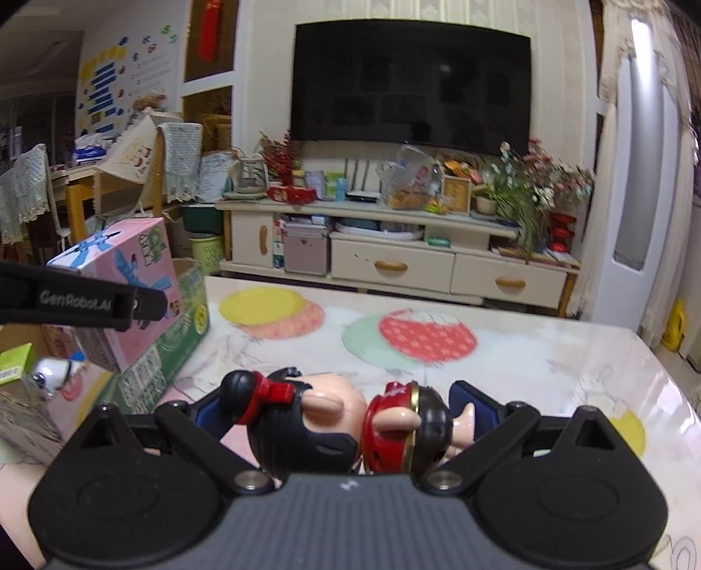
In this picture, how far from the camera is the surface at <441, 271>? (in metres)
1.315 metres

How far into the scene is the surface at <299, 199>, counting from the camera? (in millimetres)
1316 millimetres

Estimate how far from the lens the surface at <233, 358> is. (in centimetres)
36.8 centimetres

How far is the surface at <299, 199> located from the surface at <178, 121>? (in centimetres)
87.6 centimetres

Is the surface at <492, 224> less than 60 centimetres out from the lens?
no

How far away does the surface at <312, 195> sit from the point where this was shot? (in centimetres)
135.6 centimetres

